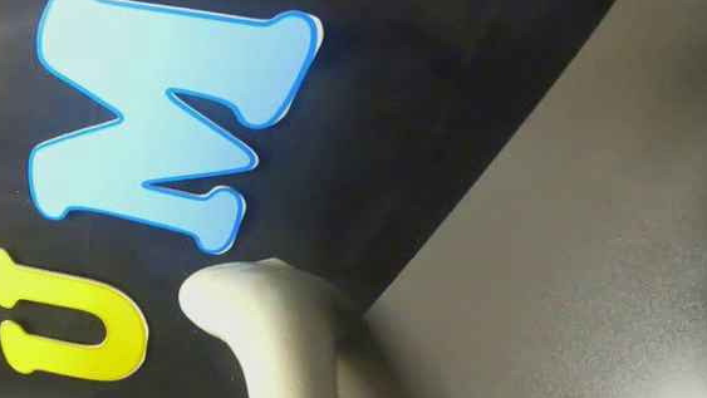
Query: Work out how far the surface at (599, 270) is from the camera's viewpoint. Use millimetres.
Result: 118 millimeters
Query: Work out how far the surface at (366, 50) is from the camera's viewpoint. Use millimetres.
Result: 420 millimeters
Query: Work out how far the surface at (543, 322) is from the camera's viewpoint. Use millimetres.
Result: 130 millimeters
